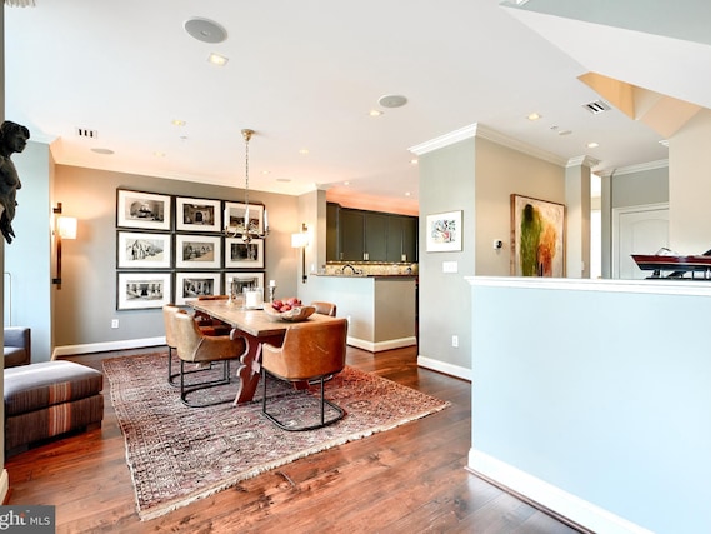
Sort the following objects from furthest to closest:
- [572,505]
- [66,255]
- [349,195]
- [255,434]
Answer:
[349,195] → [66,255] → [255,434] → [572,505]

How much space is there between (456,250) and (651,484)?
2.71 meters

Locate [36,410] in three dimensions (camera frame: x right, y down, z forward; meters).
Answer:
(-2.08, 0.94, 2.37)

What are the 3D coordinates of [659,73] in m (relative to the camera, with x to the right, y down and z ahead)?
(1.78, -1.13, 1.97)

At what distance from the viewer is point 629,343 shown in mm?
1492

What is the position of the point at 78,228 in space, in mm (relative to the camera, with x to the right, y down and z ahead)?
(-3836, -541, 5005)

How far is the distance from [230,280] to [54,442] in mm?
3804

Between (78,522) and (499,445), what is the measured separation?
2155 mm

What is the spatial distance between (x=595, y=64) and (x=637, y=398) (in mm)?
2053

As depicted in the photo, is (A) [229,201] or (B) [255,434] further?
(A) [229,201]

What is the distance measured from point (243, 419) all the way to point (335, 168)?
12.1ft

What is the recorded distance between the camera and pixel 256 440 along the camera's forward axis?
96.4 inches

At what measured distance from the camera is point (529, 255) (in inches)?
167

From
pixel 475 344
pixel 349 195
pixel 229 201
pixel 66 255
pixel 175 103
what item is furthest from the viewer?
pixel 349 195

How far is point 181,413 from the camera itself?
2925mm

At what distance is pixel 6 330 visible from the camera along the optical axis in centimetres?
345

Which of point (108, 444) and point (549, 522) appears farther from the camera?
point (108, 444)

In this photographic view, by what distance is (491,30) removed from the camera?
209 cm

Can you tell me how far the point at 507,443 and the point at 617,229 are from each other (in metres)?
4.70

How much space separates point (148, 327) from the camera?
5.50 meters

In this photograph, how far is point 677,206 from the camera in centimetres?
344

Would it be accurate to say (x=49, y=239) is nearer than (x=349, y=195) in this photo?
Yes

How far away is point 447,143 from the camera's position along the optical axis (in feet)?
13.0
